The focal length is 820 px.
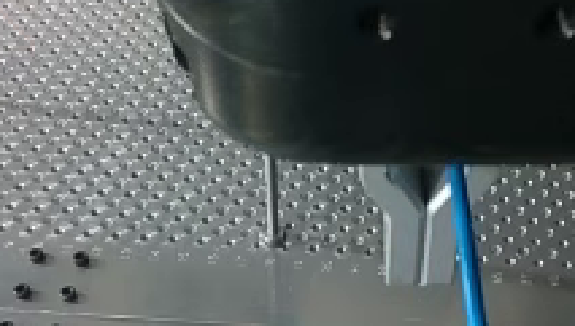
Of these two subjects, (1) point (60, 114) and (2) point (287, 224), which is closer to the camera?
(2) point (287, 224)

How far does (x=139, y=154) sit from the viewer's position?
0.65 metres

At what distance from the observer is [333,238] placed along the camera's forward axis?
58.6cm

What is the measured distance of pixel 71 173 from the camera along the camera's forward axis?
0.63 meters

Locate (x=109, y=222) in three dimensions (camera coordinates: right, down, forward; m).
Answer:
(-0.127, 0.043, 0.599)

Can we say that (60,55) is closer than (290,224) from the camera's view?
No

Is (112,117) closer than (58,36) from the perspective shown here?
Yes

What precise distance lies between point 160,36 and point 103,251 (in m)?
0.25

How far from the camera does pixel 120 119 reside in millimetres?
677

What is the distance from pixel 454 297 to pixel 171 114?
27.9 centimetres

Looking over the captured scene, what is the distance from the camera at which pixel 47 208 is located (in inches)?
23.92

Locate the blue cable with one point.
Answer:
(479,319)

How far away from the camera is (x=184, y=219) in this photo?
599 millimetres

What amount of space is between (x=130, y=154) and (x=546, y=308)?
331mm

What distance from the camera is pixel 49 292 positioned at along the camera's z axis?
555 mm

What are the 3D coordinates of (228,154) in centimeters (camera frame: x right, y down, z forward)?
(-4.6, -0.6, 64.8)

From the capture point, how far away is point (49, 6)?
78.6 cm

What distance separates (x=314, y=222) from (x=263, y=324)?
9.6 cm
